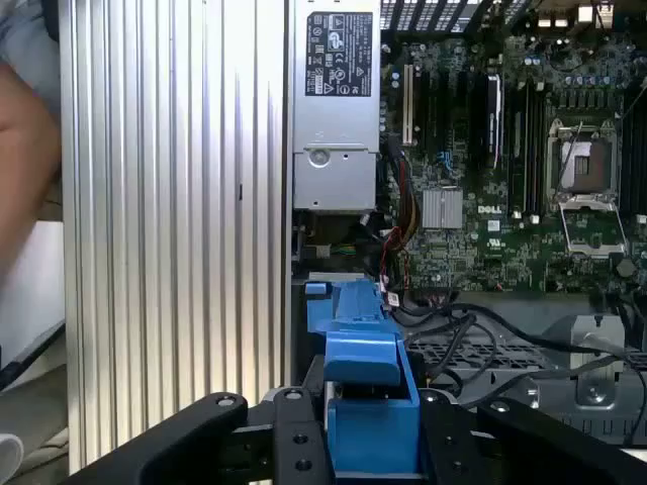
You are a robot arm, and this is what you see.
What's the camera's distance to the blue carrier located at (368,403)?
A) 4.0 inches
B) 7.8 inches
A

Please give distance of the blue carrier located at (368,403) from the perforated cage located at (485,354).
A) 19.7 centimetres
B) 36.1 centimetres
B

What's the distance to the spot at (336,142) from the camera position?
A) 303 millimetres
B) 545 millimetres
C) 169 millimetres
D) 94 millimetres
A

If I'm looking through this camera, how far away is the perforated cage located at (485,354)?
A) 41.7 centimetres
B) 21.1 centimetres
A

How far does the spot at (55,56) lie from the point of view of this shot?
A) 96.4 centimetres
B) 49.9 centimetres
B

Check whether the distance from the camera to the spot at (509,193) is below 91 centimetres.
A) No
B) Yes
B

